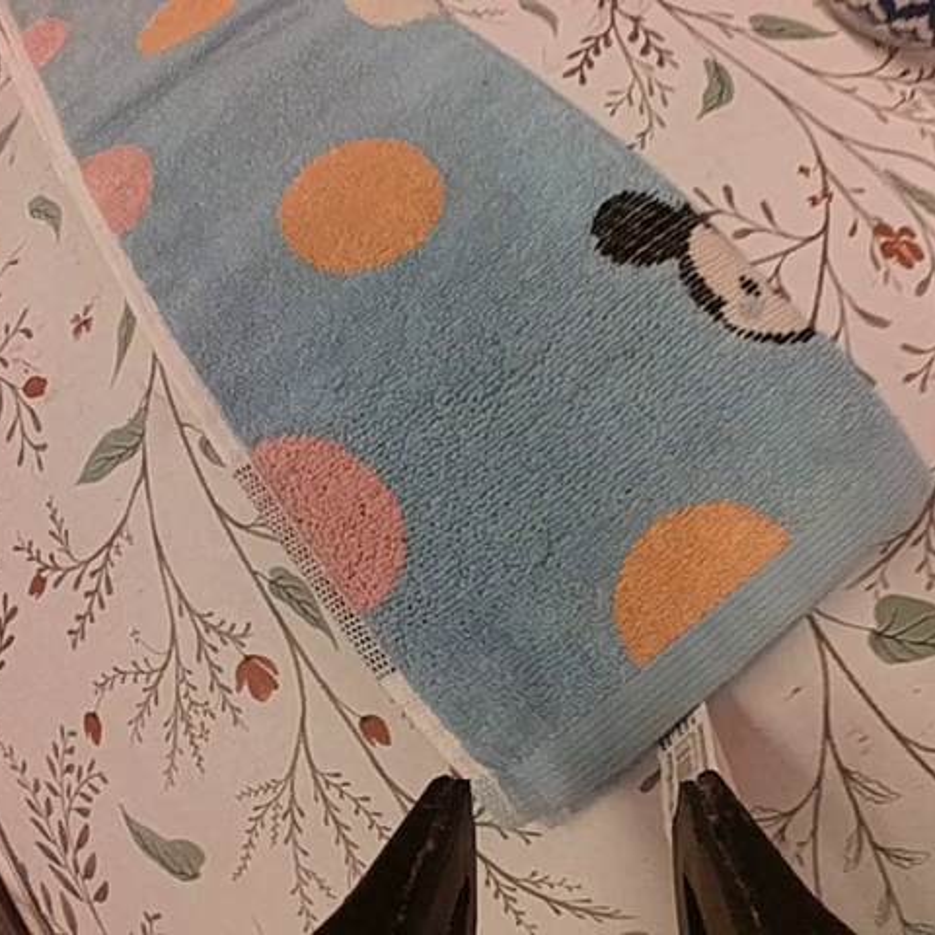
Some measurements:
Measured left/right from the fingertips, the small soft blue spotted towel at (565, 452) sits 0.001 meters left.
Going by the hand-eye camera, the hand must shift toward the small soft blue spotted towel up.
To be level with the small soft blue spotted towel, the gripper must still advance 0.071 meters.
